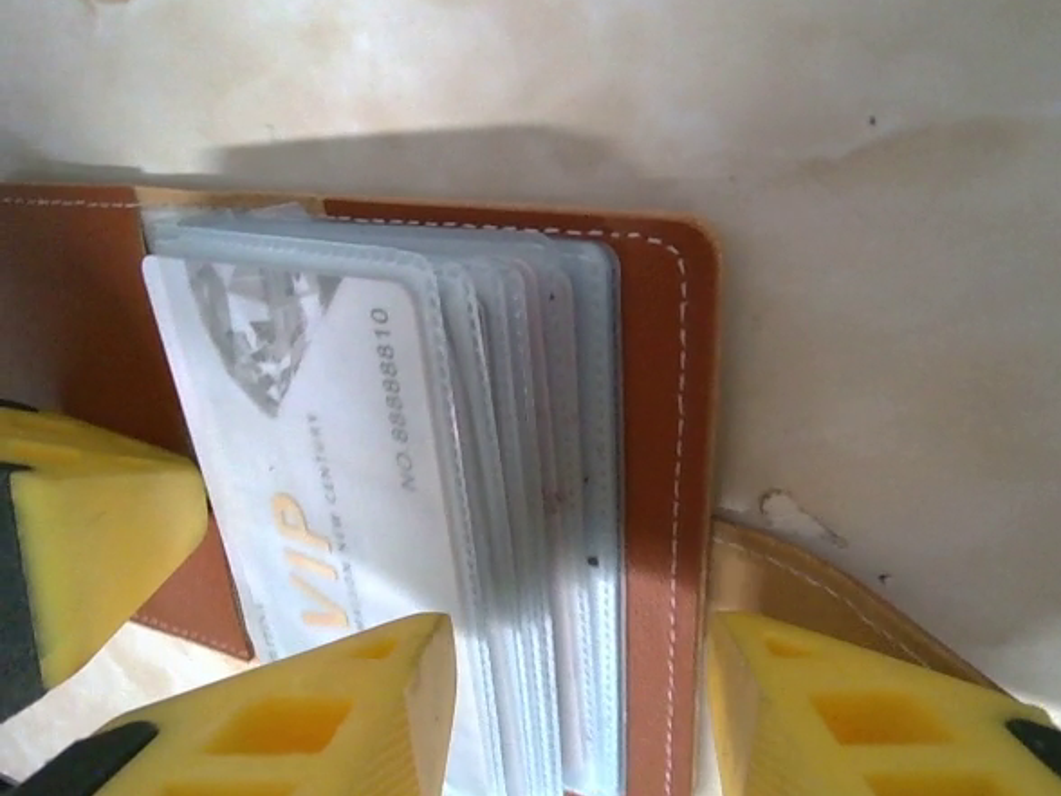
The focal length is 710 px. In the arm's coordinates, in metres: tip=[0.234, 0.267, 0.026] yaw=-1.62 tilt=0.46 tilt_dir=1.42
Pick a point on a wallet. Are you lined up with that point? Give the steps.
Wallet: at (85, 356)
Going straight down, the gripper lands at: (618, 590)
Gap right in the image ≈ -0.119 m
Gap up in the image ≈ 0.017 m
Image right, in the arm's axes = (cos(yaw), sin(yaw)) = (cos(-1.62), sin(-1.62)) = (-0.049, -0.999)
Image up, in the arm's axes = (-sin(yaw), cos(yaw)) = (0.999, -0.049)
Move = gap right * image right + gap up * image up = -0.119 * (-0.049, -0.999) + 0.017 * (0.999, -0.049) = (0.023, 0.118) m
Goal = tip + move = (0.234, 0.267) + (0.023, 0.118) = (0.257, 0.385) m
Distance to move = sqrt(0.023^2 + 0.118^2) = 0.120 m
Lined up (within 0.02 m)? 0.120 >= 0.02, so no
